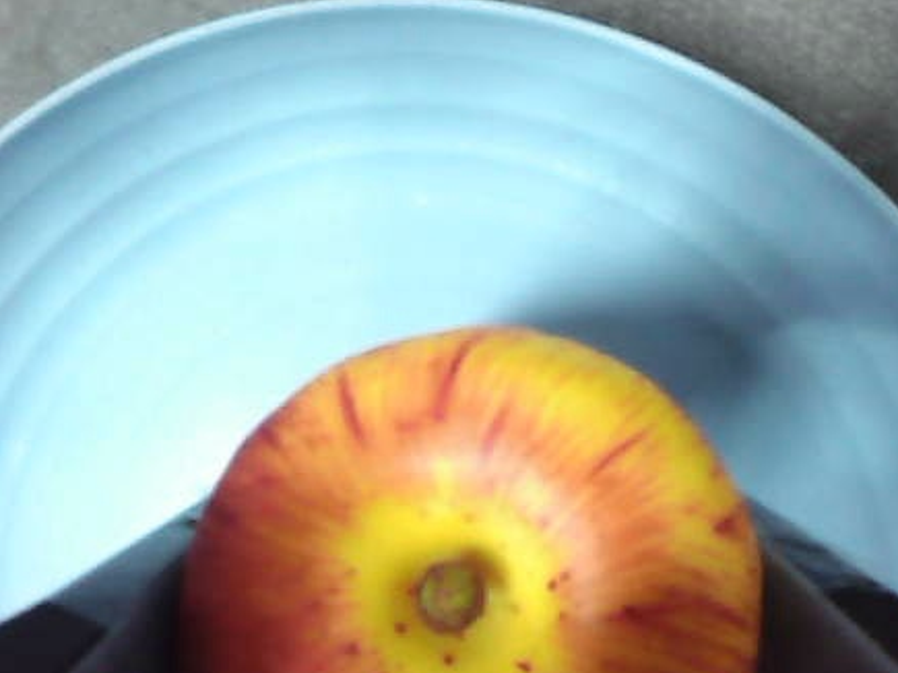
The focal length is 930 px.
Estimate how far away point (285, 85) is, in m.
0.147
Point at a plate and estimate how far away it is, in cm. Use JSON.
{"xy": [283, 190], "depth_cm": 15.6}
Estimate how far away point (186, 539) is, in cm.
11.2
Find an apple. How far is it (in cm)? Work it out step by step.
Location: (482, 548)
Opposite edges: (182, 581), (760, 581)
Size in the image = 760 - 182 = 578 px
Real size ~ 6.1 cm
Depth = focal length * real size / size in the image = 930 * 6.1 / 578 = 9.8 cm
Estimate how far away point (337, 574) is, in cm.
9.1
